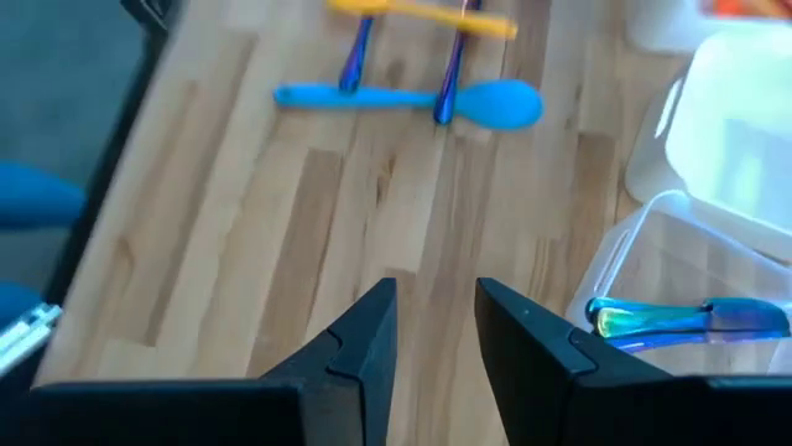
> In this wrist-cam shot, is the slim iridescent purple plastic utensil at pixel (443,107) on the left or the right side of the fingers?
right
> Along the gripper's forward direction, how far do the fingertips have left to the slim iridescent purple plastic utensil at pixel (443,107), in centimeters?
31.7
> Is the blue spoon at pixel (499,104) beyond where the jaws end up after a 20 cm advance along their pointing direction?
Yep
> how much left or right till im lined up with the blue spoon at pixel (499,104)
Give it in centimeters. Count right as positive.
8.6
